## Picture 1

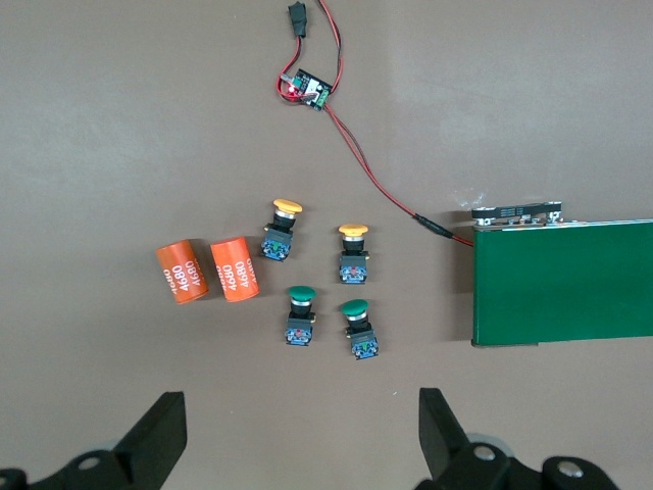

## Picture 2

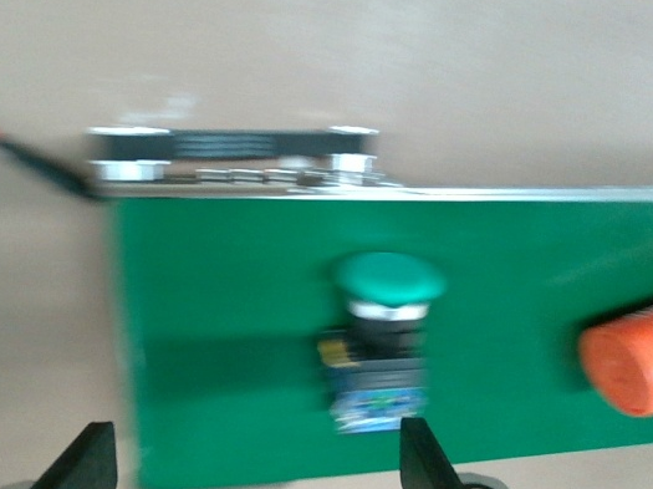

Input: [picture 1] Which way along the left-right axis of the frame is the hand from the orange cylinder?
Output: right
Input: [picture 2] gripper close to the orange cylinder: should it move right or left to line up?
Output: right
